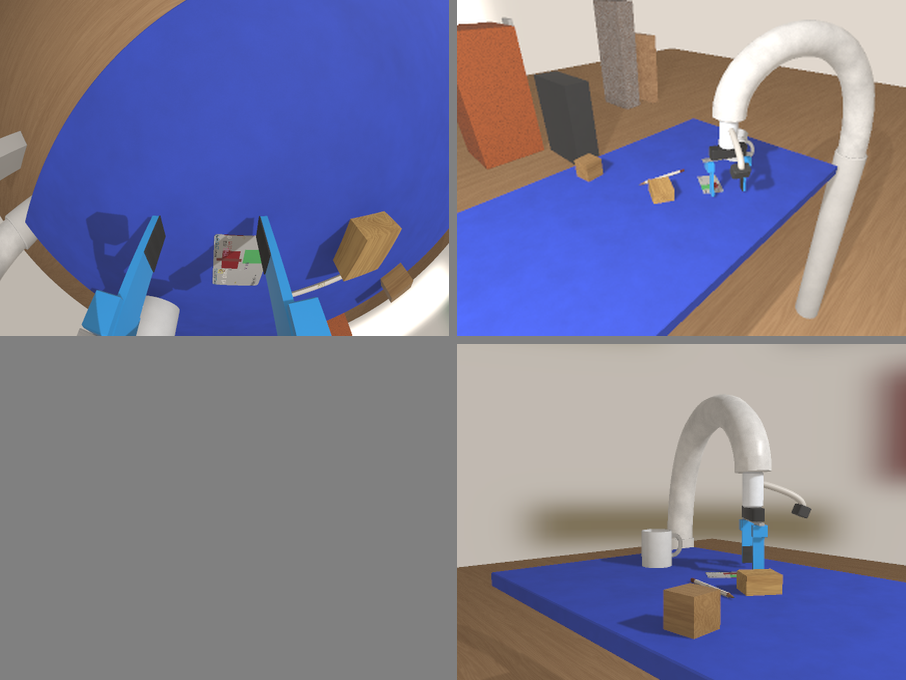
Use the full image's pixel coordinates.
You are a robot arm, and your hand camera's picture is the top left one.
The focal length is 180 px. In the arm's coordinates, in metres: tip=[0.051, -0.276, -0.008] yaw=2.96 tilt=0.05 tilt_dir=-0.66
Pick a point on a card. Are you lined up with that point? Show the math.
Card: at (236, 260)
Going straight down, the gripper lands at: (210, 220)
Error right in the picture ≈ 0.024 m
Error up in the picture ≈ -0.054 m
Picture right, in the arm's axes = (cos(yaw), sin(yaw)) = (cos(2.96), sin(2.96)) = (-0.984, 0.181)
Picture up, in the arm's axes = (-sin(yaw), cos(yaw)) = (-0.181, -0.984)
Move = error right × picture right + error up × picture up = 0.024 × (-0.984, 0.181) + (-0.054) × (-0.181, -0.984) = (-0.014, 0.057) m
Target = tip + move = (0.051, -0.276) + (-0.014, 0.057) = (0.037, -0.219) m
Length of the move = √((-0.014)² + 0.057²) = 0.059 m
Lined up (within 0.02 m)? 0.059 ≥ 0.02, so no
